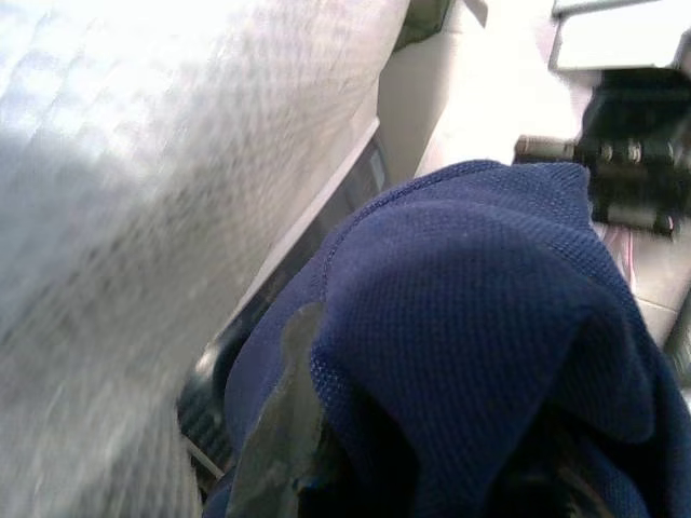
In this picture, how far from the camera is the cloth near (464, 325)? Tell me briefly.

It's roughly 54 mm from the lens.

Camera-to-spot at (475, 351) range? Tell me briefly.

The camera is 53 mm from the spot at (475, 351).

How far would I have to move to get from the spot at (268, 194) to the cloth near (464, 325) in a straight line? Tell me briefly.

Somewhere around 167 mm.

